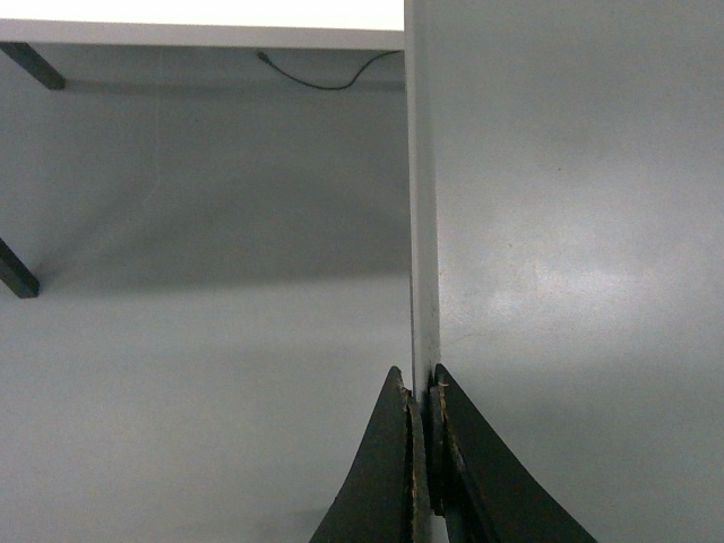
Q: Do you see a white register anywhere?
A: no
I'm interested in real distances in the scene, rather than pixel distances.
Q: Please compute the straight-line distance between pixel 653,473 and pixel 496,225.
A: Roughly 2.8 in in a straight line.
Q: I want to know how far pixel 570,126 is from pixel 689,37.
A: Just about 2.1 in.
